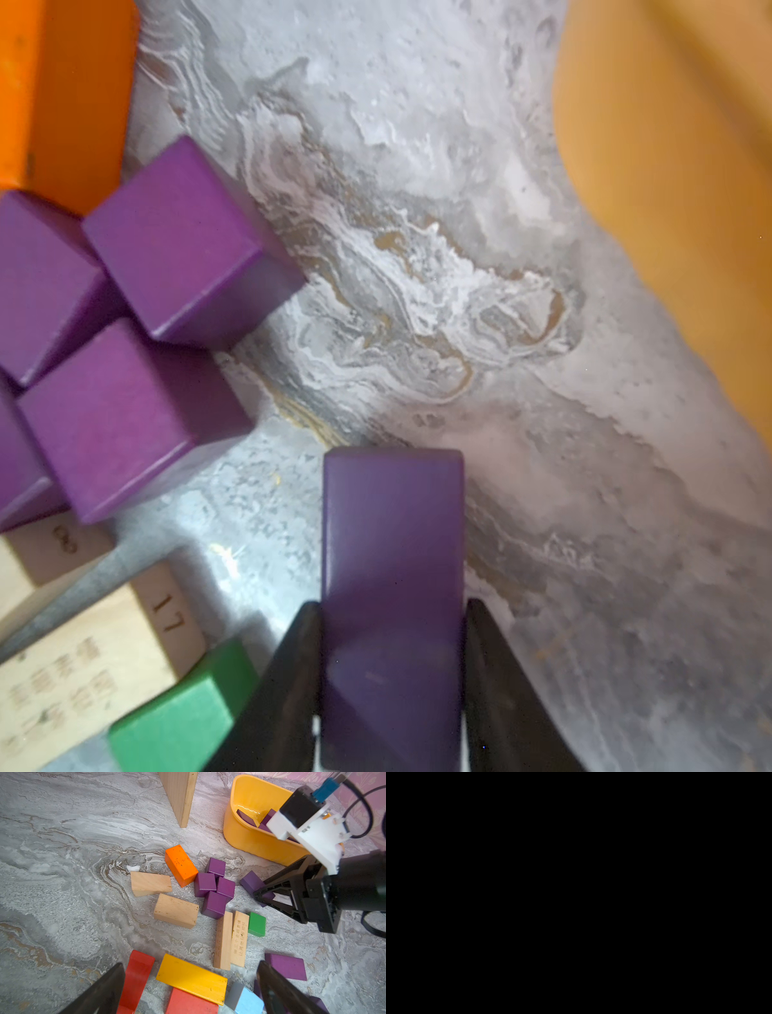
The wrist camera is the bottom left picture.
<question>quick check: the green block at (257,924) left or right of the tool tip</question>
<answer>right</answer>
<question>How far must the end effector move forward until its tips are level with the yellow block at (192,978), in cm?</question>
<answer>4.5 centimetres</answer>
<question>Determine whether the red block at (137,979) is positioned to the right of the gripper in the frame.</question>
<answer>no</answer>
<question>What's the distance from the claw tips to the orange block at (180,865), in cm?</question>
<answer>15.4 centimetres</answer>
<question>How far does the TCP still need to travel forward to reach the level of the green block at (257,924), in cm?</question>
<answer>11.5 centimetres</answer>
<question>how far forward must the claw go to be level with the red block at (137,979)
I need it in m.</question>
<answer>0.039 metres</answer>
